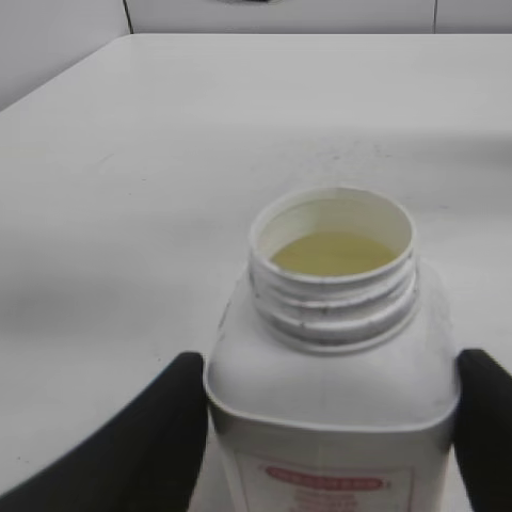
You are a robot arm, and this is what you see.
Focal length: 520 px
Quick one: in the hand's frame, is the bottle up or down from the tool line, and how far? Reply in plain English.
Looks like 13 mm up.
